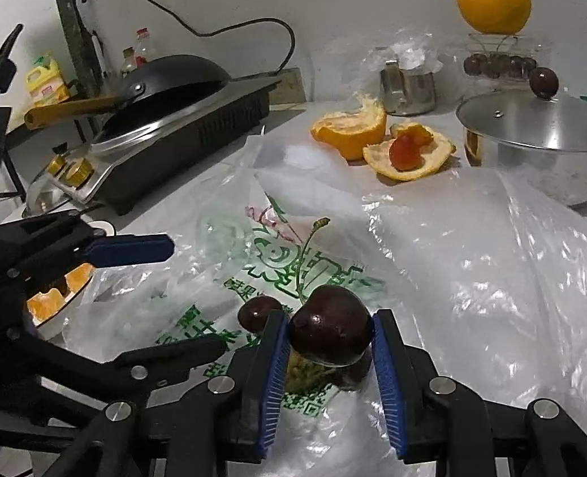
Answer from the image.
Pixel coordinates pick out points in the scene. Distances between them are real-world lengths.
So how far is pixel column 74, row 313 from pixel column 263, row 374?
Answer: Somewhere around 8.9 inches.
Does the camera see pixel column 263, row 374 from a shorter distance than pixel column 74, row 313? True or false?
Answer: True.
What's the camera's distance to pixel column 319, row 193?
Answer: Maybe 8.1 inches.
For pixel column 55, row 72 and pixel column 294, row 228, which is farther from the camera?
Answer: Pixel column 55, row 72 is further away.
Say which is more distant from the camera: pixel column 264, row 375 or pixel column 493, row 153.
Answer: Pixel column 493, row 153 is farther.
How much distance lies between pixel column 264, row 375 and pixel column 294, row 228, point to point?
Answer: Somewhere around 5.7 inches.
